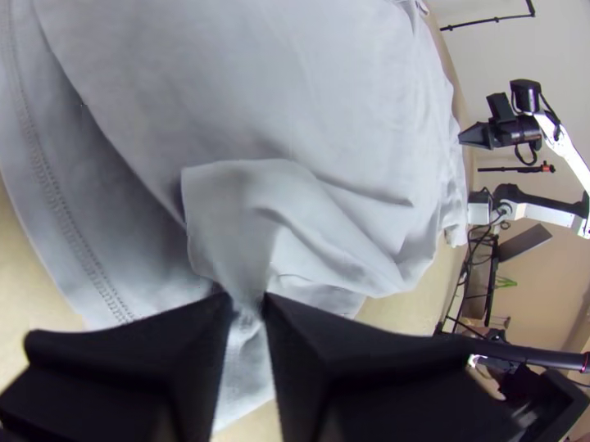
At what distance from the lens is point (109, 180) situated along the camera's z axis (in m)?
0.086

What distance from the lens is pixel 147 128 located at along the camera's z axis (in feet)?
0.316

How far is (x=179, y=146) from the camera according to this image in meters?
0.106

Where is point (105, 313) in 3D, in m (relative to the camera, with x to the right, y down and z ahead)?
(-0.070, 0.036, 0.085)

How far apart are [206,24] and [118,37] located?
0.151 ft

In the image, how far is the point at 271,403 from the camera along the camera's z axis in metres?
0.153

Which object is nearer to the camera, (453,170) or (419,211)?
(419,211)

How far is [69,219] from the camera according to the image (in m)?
0.076

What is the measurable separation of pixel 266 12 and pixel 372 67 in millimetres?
126

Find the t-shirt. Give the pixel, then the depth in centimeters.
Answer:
[299, 205], 14.1 centimeters

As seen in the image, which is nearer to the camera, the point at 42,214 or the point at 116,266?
the point at 42,214

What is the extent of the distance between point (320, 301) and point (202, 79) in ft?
0.464

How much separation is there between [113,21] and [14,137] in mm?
64

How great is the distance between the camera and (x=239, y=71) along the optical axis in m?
0.126

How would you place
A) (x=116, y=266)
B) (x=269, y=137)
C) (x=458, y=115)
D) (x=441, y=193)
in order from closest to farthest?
1. (x=116, y=266)
2. (x=269, y=137)
3. (x=441, y=193)
4. (x=458, y=115)

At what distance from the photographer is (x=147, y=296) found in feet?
0.322

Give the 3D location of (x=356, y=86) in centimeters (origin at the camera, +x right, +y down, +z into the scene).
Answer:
(5.2, -10.7, 20.6)

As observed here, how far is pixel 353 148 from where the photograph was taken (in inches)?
7.88
